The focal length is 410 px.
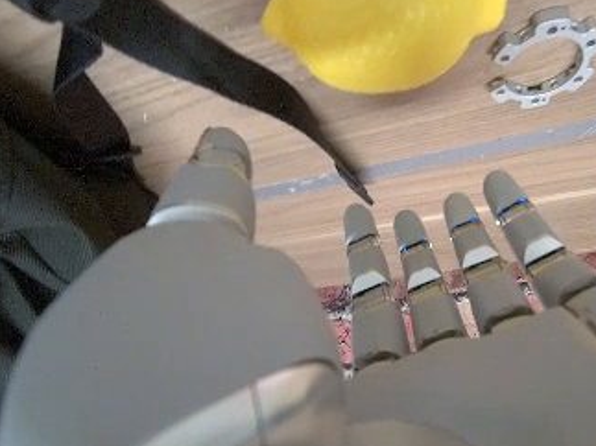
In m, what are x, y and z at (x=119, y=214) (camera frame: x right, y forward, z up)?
(-0.105, 0.283, 0.004)

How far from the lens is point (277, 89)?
23.2 cm

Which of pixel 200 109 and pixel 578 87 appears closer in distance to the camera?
pixel 578 87

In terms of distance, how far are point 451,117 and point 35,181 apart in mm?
220

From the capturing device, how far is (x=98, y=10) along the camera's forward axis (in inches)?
7.13

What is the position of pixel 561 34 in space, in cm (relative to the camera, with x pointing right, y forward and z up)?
(12.7, 17.9, 8.5)

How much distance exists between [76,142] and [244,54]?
119mm

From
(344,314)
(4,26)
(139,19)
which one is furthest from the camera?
(344,314)

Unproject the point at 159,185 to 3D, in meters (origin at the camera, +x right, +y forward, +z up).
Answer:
(-0.102, 0.352, 0.026)

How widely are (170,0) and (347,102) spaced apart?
9.9 cm

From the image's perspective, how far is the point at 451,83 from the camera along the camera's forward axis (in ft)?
0.745

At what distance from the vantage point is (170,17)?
202 mm

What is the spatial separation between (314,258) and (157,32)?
32.1 centimetres

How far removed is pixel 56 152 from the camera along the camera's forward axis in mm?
278

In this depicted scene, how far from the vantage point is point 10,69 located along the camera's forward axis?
25.0 cm

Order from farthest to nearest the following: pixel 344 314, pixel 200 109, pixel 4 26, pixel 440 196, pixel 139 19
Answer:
1. pixel 344 314
2. pixel 440 196
3. pixel 200 109
4. pixel 4 26
5. pixel 139 19

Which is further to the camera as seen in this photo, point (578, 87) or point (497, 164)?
point (497, 164)

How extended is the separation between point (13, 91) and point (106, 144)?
4.6cm

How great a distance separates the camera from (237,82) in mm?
216

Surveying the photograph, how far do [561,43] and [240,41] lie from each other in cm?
16.3

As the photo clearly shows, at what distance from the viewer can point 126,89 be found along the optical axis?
257 millimetres

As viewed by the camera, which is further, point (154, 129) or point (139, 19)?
point (154, 129)

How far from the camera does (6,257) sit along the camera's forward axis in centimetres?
23.9
